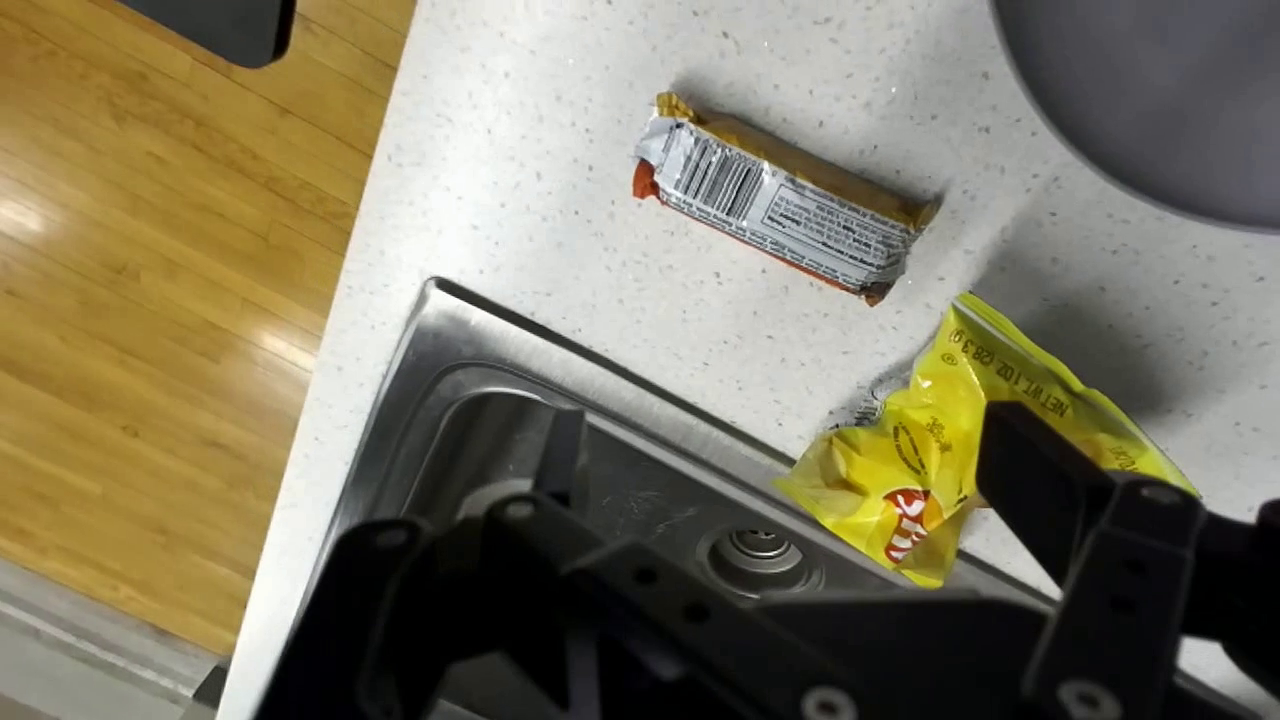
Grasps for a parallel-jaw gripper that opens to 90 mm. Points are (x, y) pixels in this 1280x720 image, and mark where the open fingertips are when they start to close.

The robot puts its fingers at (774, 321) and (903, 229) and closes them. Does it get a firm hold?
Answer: No

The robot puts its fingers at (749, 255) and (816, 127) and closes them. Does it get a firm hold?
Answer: Yes

